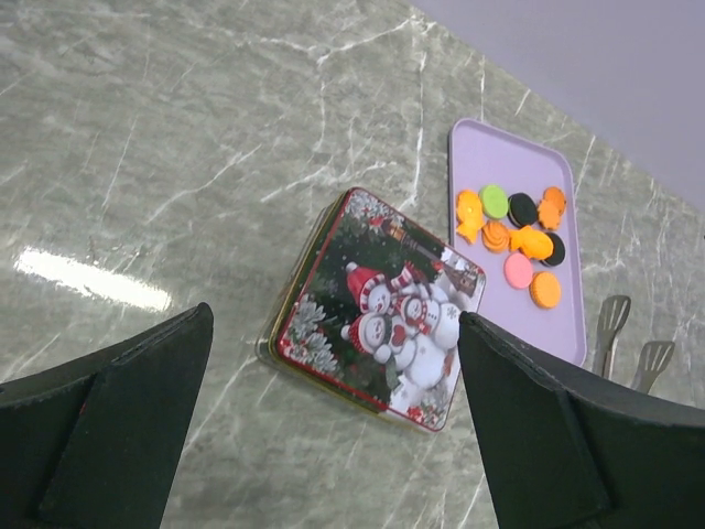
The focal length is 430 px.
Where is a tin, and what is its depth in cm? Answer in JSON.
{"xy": [334, 332], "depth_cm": 34.7}
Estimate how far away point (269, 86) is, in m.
0.43
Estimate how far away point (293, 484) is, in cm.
37.4
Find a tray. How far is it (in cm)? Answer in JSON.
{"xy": [490, 155], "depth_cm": 56.3}
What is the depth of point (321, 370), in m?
0.34
